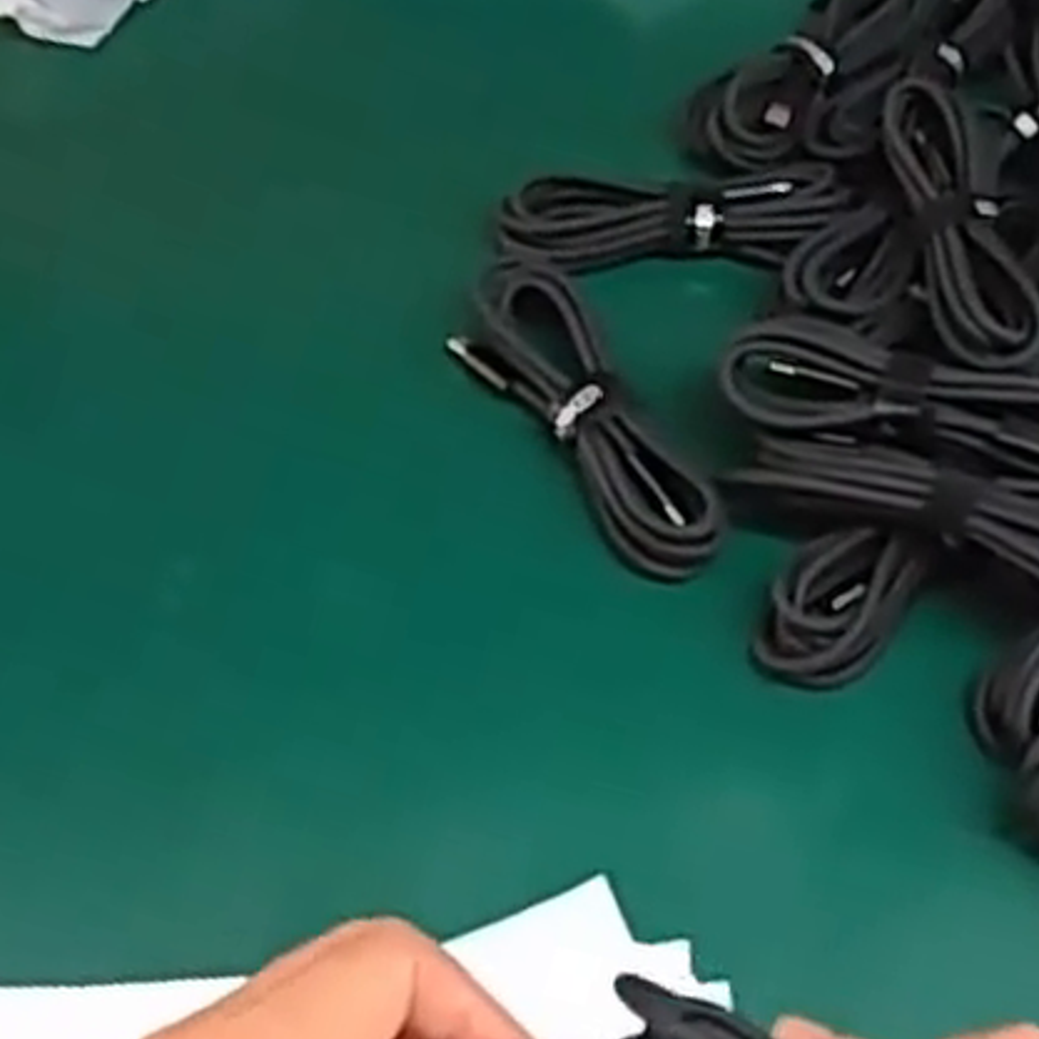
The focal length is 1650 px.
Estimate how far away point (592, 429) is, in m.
0.468
